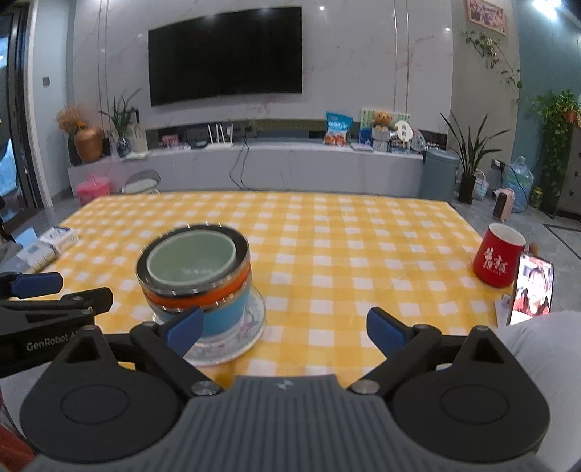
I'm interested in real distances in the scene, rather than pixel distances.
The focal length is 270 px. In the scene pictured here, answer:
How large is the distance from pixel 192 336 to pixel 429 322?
0.321m

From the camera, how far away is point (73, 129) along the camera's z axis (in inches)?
71.05

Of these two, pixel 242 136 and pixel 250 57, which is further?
pixel 242 136

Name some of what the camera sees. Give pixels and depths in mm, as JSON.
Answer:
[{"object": "bench", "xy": [326, 254], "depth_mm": 473}, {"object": "plate", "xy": [251, 327], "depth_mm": 313}]

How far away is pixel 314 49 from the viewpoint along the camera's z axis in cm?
155.4

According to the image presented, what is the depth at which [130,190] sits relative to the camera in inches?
57.95

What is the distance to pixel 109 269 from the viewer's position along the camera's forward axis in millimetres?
427

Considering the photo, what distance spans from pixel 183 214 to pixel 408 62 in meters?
1.923

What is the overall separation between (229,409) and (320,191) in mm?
1887

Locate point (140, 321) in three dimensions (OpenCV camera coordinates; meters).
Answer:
(-0.201, 0.106, 0.328)

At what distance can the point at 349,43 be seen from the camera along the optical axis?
4.930ft

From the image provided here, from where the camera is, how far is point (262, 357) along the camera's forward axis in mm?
290

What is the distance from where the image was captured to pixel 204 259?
303 millimetres

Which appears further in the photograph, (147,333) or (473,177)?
(473,177)

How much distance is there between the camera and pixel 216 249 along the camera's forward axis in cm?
29.9

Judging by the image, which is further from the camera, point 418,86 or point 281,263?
point 418,86

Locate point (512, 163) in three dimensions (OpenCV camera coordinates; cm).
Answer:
(203.7, -73.4, 173.3)

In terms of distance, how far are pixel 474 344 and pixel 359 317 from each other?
11.14 inches
